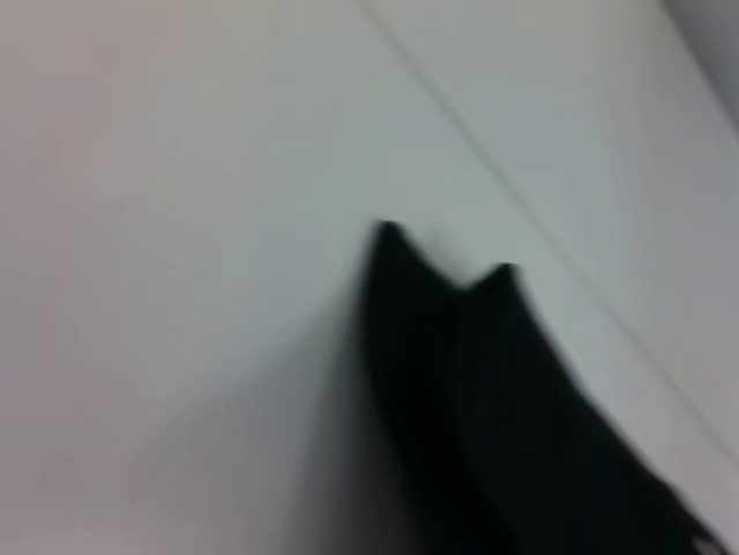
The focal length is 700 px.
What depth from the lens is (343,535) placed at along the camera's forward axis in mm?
246

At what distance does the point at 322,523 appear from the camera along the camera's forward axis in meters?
0.240
